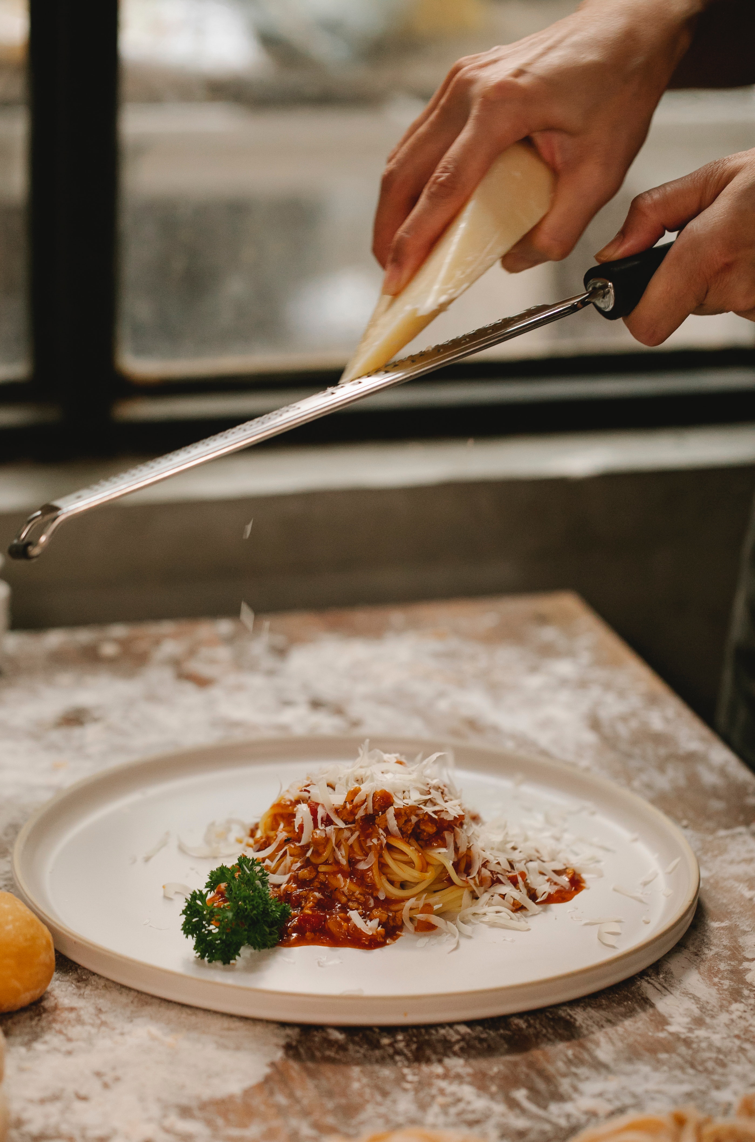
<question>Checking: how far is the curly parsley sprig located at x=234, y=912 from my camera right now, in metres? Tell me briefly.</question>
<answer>Roughly 0.63m.</answer>
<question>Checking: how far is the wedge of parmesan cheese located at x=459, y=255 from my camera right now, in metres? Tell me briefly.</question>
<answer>Roughly 0.70m.</answer>
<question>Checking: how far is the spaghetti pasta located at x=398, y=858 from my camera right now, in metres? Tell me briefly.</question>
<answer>Roughly 0.68m.</answer>
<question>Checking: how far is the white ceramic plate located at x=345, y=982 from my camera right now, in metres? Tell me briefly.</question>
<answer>Roughly 0.63m.</answer>
